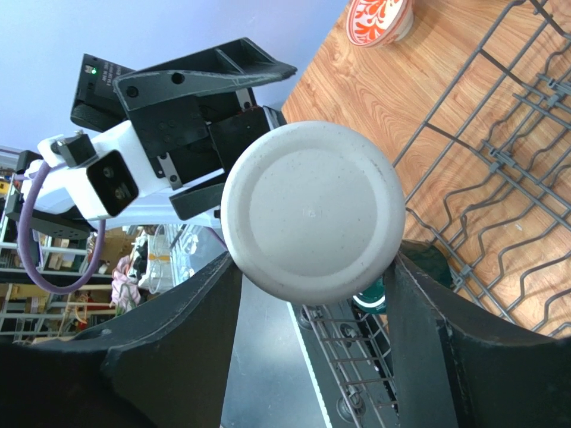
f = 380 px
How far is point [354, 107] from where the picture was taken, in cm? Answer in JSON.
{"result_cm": 63}

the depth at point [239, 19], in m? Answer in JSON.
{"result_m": 0.76}

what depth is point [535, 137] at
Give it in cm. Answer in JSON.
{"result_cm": 38}

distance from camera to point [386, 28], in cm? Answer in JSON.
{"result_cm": 55}

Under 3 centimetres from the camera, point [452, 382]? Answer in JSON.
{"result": false}

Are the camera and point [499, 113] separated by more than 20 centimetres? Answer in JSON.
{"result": true}

